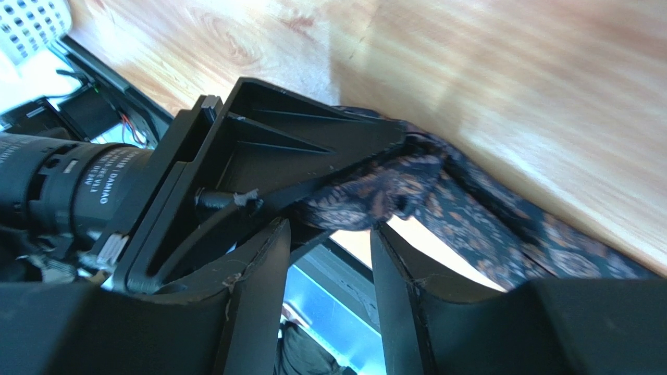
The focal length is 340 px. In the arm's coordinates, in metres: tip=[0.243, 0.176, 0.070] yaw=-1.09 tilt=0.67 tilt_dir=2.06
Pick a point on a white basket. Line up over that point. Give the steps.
White basket: at (35, 20)
Spot straight below the gripper: (398, 149)
Error right in the picture ≈ -0.398 m
Error up in the picture ≈ -0.024 m (as if seen from straight overhead; perspective puts the point's pixel above the landing spot)
Picture right, in the arm's axes = (cos(yaw), sin(yaw)) = (cos(-1.09), sin(-1.09)) = (0.462, -0.887)
Picture up, in the arm's axes = (-sin(yaw), cos(yaw)) = (0.887, 0.462)
Move = error right * picture right + error up * picture up = -0.398 * (0.462, -0.887) + (-0.024) * (0.887, 0.462) = (-0.205, 0.342) m
New position = tip + move = (0.243, 0.176) + (-0.205, 0.342) = (0.038, 0.518) m
Length of the move = sqrt((-0.205)^2 + 0.342^2) = 0.399 m
Lined up already (within 0.02 m)? 0.399 >= 0.02, so no
